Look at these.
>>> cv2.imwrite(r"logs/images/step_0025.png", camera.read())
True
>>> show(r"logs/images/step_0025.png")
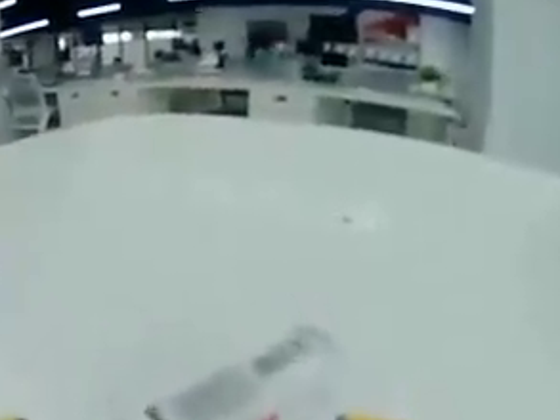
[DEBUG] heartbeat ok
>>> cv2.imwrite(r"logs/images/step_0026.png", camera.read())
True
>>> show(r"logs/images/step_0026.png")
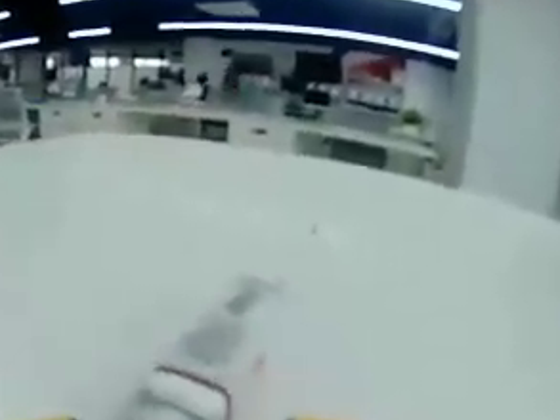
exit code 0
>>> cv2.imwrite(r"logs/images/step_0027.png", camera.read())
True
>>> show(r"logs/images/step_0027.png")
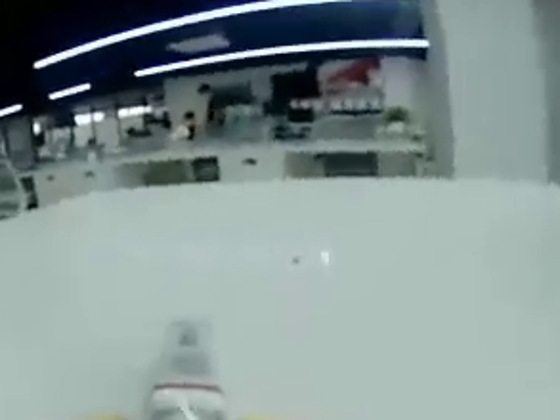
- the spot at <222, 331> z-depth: 26 cm
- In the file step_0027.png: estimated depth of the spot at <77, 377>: 20 cm
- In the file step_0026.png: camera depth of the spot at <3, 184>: 42 cm
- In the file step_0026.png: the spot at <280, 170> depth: 71 cm
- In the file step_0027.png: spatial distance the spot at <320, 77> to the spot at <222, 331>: 528 cm
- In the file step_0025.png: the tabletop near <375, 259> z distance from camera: 31 cm
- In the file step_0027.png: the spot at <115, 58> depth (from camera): 483 cm
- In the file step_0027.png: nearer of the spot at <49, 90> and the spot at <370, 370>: The spot at <370, 370>
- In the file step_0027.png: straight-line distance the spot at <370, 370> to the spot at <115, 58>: 555 cm
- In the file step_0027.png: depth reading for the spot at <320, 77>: 517 cm
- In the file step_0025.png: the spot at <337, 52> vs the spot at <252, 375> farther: The spot at <337, 52>
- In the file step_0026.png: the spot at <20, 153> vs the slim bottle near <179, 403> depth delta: 52 cm
